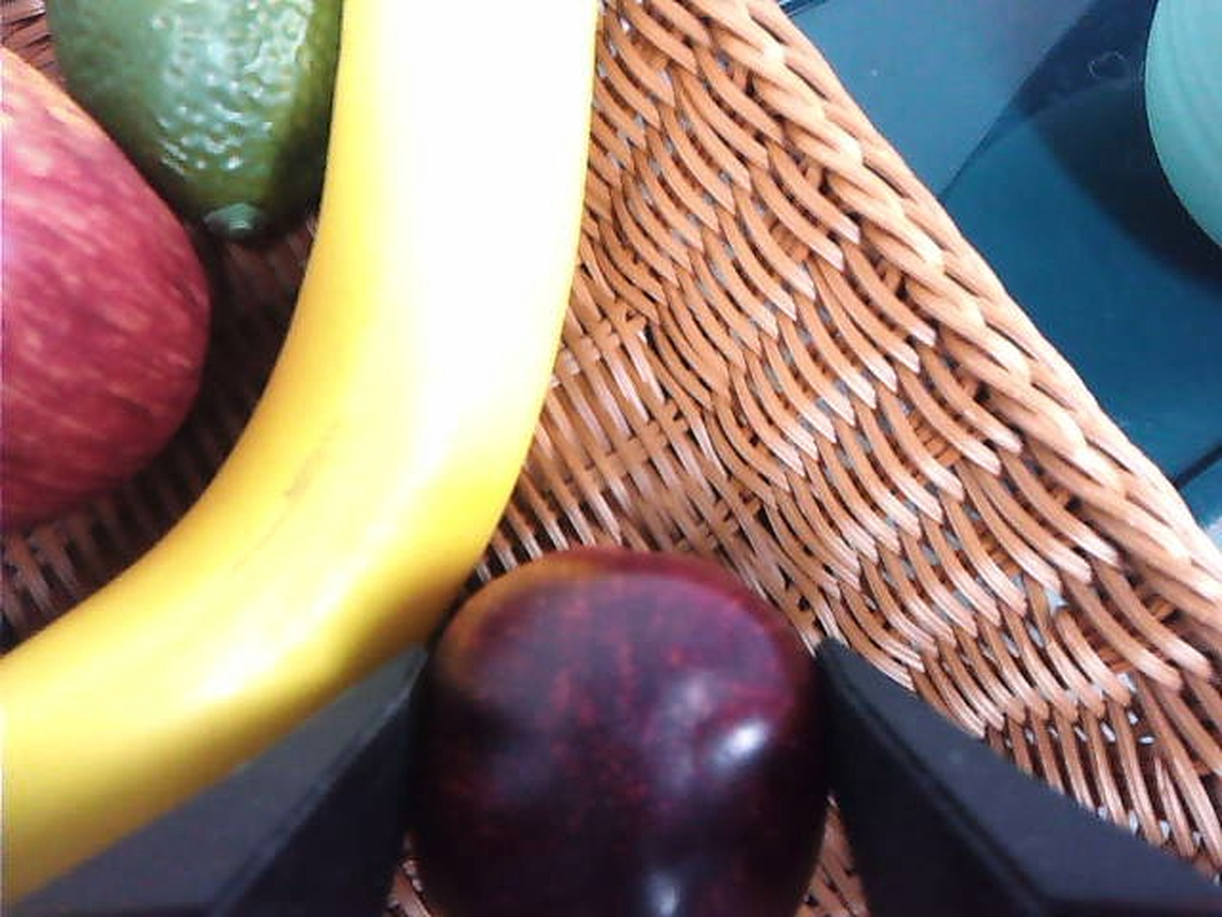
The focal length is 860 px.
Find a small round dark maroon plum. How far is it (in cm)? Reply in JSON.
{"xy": [621, 734], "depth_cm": 9.7}
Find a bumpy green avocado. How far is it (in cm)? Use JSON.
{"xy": [201, 98], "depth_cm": 13.8}
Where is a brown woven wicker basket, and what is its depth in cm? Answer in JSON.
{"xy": [898, 440], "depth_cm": 14.2}
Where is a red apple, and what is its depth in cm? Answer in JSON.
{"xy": [86, 316], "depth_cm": 11.9}
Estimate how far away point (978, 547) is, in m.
0.139
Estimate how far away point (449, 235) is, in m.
0.123
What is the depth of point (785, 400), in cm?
15.9
